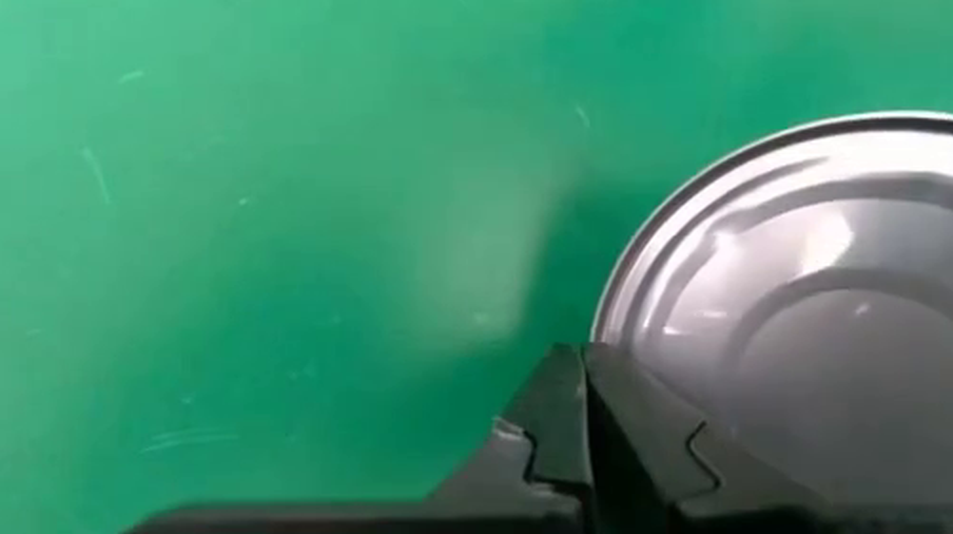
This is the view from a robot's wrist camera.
The lateral and vertical move bringing the gripper in line with the lid @ 862,295 is 5.8 cm right and 1.0 cm up.
